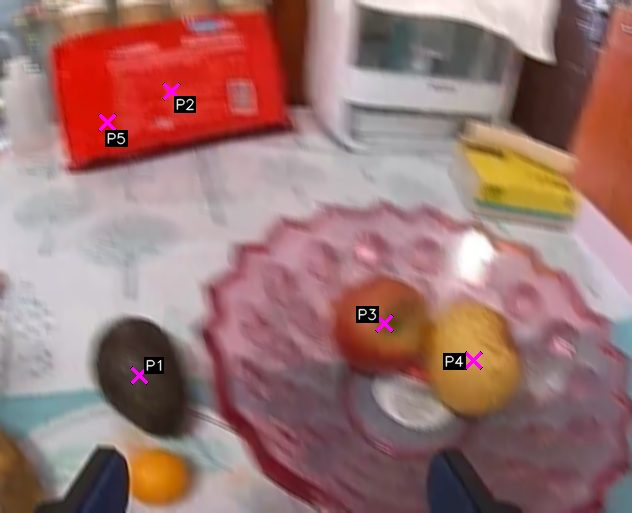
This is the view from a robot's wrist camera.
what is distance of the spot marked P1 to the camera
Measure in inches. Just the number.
10.2
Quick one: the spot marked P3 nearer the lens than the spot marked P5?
Yes
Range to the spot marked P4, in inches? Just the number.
11.0
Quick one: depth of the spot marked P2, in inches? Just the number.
21.1
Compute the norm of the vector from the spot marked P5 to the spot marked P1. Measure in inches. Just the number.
14.2
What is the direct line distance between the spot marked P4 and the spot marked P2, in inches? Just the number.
17.6
